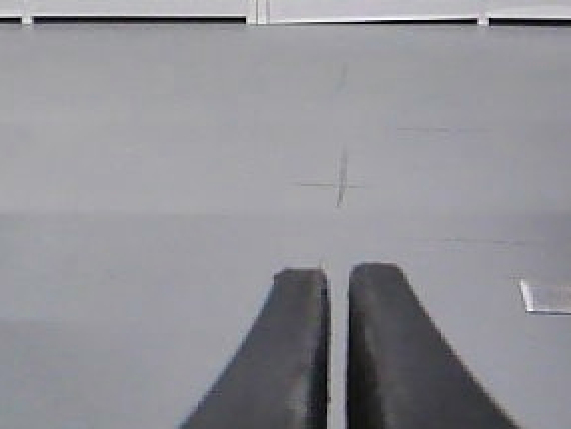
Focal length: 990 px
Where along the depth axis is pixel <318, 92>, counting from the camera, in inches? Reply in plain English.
Measured from the camera, pixel <318, 92> is 123.8 inches away.
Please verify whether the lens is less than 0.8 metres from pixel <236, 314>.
No.
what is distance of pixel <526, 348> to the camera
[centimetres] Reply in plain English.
Pixel <526, 348> has a depth from the camera of 182.7 centimetres.
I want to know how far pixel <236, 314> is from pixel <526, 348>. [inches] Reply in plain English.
Between pixel <236, 314> and pixel <526, 348>, the distance is 21.7 inches.
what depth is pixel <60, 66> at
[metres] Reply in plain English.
The camera sees pixel <60, 66> at a depth of 3.451 metres.
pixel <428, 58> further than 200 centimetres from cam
Yes.
